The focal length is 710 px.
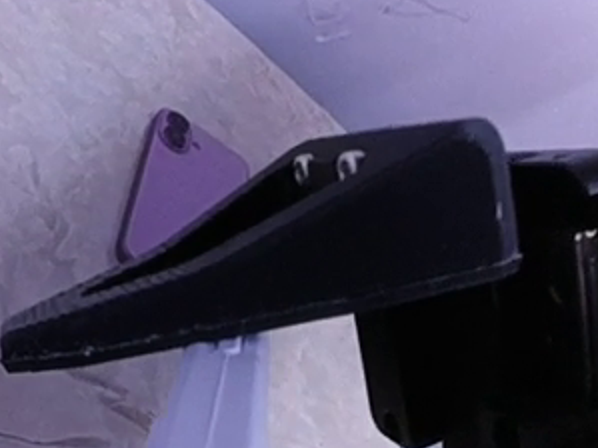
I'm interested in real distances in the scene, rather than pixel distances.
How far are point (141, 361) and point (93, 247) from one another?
0.200 ft

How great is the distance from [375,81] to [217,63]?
0.21 meters

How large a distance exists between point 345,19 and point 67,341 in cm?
63.7

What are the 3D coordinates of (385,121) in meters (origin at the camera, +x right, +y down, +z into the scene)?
(0.090, -0.106, 0.725)

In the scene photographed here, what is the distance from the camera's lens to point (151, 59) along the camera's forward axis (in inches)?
18.88

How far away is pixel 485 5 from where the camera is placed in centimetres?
65.2

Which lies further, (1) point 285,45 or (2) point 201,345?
(1) point 285,45

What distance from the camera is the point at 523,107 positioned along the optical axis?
687 mm

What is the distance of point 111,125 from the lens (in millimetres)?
393

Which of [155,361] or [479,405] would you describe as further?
[155,361]

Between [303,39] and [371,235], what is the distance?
25.11 inches

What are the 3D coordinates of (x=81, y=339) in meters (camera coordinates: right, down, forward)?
(-0.031, 0.016, 0.097)

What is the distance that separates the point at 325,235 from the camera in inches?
3.81

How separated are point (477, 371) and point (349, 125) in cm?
62.4

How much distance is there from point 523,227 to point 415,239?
0.098 feet

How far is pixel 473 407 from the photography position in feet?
0.42

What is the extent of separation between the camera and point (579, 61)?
0.65 meters

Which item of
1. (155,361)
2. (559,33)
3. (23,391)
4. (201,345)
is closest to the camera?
(201,345)

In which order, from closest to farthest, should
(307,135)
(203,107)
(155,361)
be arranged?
(155,361)
(203,107)
(307,135)

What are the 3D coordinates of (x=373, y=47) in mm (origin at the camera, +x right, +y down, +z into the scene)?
(76, -177, 696)

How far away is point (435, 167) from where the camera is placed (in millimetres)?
96

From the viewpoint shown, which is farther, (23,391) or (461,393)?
(23,391)

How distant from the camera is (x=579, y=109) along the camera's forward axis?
26.51 inches
